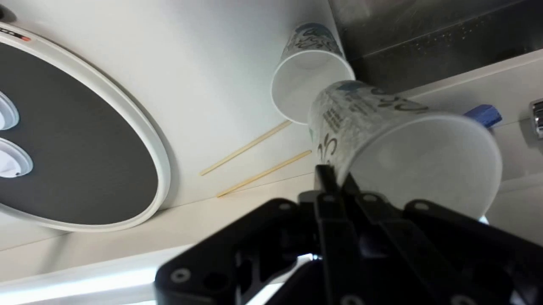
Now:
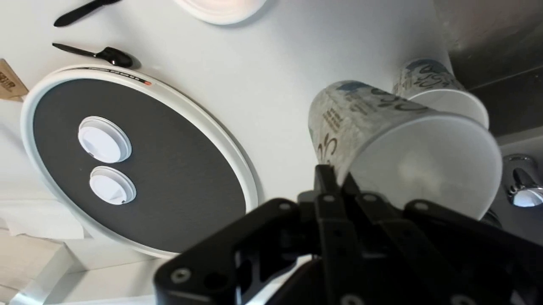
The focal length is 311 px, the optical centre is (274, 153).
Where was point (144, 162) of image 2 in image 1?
[37, 131]
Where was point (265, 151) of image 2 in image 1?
[171, 114]
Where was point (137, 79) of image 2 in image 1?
[12, 33]
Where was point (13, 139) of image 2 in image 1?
out of view
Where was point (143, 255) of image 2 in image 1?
[53, 230]
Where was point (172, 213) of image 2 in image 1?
[78, 184]
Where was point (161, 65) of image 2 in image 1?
[42, 19]
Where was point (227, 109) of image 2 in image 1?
[125, 70]
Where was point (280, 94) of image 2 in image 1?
[180, 55]
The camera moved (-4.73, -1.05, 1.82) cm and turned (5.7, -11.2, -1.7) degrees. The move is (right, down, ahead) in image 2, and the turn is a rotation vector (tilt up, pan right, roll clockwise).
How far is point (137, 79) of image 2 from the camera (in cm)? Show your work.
In image 1: (12, 33)
Lens distortion: small
Without the rotation = (12, 33) rotated by (-5.7, 11.2, 1.7) degrees = (111, 74)
Disparity in x = 111 − 137 = -26 px
Pixels from centre = 111 − 274 = -163 px
Depth = (focal length × move right − pixels from centre × move ahead) ÷ disparity = (311 × (-4.73) − (-163) × 1.82) ÷ (-26) = (-1471.03 − (-296.66)) ÷ (-26) = -1174.37 ÷ (-26) = 45.2 cm
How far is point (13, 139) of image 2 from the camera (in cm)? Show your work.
In image 1: out of view, so can't triangulate
Depth by eye ≈ 65.0 cm
